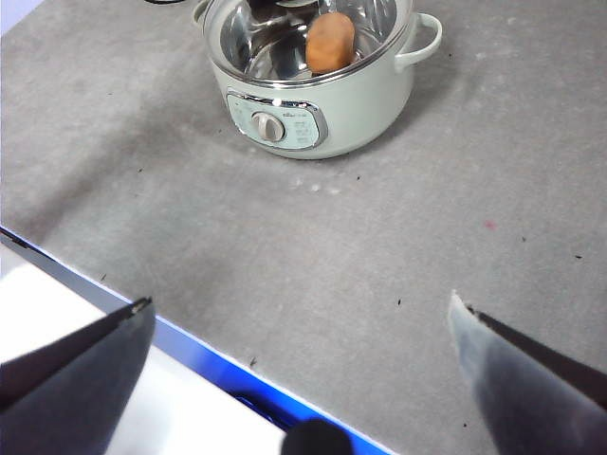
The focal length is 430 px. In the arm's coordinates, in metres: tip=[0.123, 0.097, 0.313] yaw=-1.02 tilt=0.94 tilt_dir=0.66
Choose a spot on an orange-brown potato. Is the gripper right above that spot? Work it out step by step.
Orange-brown potato: at (331, 43)
Going straight down, the gripper lands at: (355, 430)
Offset right in the picture ~ -0.004 m
Offset up in the picture ~ 0.404 m
Picture right, in the arm's axes = (cos(yaw), sin(yaw)) = (cos(-1.02), sin(-1.02)) = (0.523, -0.852)
Picture up, in the arm's axes = (-sin(yaw), cos(yaw)) = (0.852, 0.523)
Move = offset right * picture right + offset up * picture up = -0.004 * (0.523, -0.852) + 0.404 * (0.852, 0.523) = (0.342, 0.215) m
New position = tip + move = (0.123, 0.097) + (0.342, 0.215) = (0.465, 0.312) m
Length of the move = sqrt(0.342**2 + 0.215**2) = 0.404 m
Lined up (within 0.02 m)? 0.404 >= 0.02, so no
